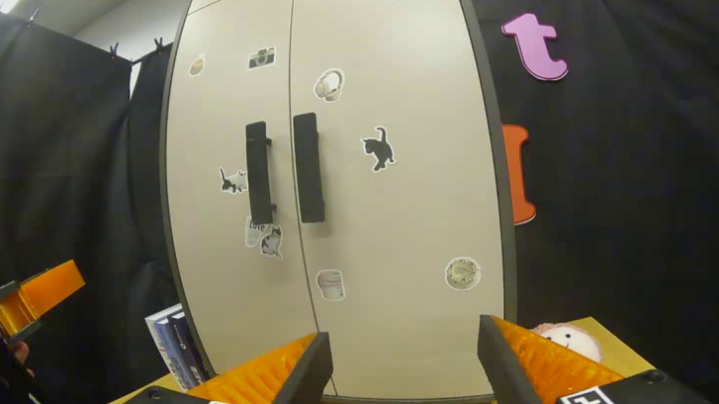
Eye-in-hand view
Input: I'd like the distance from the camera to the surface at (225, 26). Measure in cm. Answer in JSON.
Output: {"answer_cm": 42.6}
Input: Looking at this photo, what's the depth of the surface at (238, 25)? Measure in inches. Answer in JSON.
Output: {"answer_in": 16.5}
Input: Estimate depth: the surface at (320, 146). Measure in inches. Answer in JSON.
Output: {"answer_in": 15.5}
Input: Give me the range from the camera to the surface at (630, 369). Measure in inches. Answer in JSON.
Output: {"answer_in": 16.2}
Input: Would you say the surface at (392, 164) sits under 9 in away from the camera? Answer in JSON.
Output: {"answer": false}
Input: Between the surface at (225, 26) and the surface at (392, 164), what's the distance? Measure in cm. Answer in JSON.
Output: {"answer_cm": 39.8}
